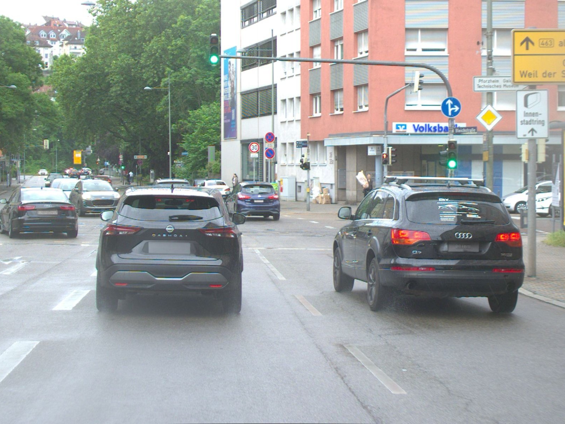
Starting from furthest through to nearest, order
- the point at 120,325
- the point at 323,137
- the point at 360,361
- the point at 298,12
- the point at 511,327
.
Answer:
1. the point at 298,12
2. the point at 323,137
3. the point at 511,327
4. the point at 120,325
5. the point at 360,361

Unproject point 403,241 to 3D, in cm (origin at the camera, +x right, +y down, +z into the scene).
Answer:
(151, 37, 1514)

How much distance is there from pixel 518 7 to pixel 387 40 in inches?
268

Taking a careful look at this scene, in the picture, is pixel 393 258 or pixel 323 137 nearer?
pixel 393 258

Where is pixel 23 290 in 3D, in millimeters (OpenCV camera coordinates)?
(-3901, 1178, 18156)

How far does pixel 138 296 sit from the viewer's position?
14357 mm

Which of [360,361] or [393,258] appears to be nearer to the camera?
[360,361]

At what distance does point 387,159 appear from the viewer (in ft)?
211

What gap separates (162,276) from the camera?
14044 millimetres

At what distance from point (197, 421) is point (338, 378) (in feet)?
7.52

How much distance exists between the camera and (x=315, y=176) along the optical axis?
72966 mm

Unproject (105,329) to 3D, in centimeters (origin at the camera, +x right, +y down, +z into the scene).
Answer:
(-196, 130, 1341)

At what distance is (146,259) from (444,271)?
3694 millimetres

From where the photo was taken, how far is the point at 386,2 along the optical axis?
60444 mm

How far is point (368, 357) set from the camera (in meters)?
11.6

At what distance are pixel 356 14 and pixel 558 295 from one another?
4621cm

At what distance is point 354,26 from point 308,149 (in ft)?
39.4

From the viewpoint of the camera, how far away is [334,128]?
68.2 metres

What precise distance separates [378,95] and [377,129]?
1.86m

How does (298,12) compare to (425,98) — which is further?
(298,12)

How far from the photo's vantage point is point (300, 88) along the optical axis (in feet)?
249

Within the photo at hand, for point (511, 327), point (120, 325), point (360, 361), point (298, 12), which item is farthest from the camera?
point (298, 12)

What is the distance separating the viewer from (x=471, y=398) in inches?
370
